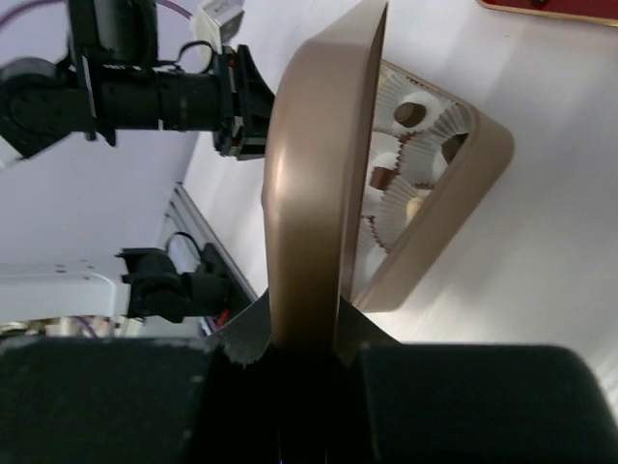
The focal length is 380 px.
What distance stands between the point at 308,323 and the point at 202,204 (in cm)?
60.8

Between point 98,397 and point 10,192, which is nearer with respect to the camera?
point 98,397

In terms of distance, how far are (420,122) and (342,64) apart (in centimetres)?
28.0

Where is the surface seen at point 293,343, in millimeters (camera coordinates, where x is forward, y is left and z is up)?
(71, 3, -21)

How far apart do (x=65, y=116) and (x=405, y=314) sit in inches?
12.85

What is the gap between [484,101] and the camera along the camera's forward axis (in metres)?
0.292

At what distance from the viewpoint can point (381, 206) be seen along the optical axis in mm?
318

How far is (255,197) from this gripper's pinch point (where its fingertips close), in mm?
387

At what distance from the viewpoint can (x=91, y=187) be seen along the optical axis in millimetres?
694

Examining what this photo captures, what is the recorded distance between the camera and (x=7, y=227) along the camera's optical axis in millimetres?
652

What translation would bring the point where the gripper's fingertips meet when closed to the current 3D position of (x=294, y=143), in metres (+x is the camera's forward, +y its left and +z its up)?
(-0.091, 0.000, 0.032)

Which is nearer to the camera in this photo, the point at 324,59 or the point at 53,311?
the point at 324,59

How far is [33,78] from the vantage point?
288mm

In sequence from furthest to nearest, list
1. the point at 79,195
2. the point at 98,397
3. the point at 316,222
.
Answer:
the point at 79,195, the point at 316,222, the point at 98,397

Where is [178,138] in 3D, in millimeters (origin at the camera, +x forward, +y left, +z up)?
(734, 258, 181)

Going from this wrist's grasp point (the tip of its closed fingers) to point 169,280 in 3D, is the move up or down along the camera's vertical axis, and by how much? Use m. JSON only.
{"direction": "down", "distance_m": 0.042}

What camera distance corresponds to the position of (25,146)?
0.306 meters

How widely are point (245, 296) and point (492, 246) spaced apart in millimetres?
323

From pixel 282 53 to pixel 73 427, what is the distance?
0.551m

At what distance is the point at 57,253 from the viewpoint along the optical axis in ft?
2.366

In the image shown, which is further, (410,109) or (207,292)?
(207,292)

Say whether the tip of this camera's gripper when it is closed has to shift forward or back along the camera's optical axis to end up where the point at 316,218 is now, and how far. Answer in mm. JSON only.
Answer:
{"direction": "back", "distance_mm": 89}

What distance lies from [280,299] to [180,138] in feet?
2.425

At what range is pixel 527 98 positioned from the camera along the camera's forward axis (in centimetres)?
26.8

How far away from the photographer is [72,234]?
718 mm

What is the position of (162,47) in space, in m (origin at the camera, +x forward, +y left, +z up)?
(0.639, 0.252, 0.313)

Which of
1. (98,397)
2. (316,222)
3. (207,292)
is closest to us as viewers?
(98,397)
